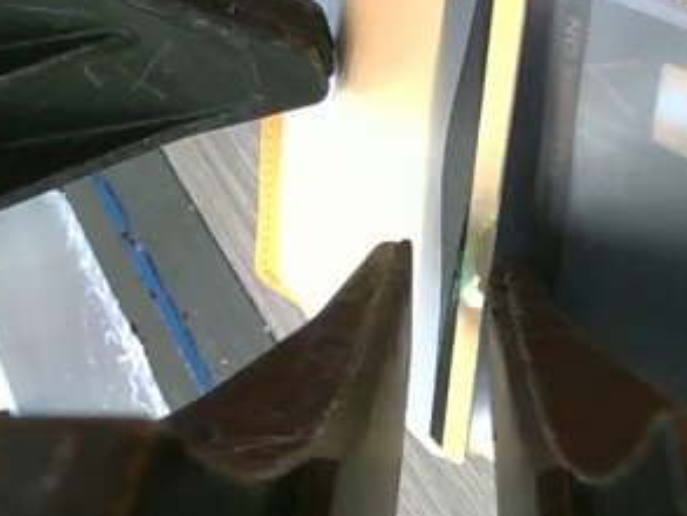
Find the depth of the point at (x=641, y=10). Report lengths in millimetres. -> About 113 millimetres.
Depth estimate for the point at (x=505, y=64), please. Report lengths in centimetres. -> Somewhere near 13.2 centimetres.
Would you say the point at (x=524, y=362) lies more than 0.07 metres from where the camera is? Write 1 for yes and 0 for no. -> 1
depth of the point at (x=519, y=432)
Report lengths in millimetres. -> Its depth is about 82 millimetres.
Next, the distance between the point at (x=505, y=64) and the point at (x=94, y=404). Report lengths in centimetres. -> About 40.3 centimetres.
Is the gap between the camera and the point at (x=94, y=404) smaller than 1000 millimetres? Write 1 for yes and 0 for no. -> 1
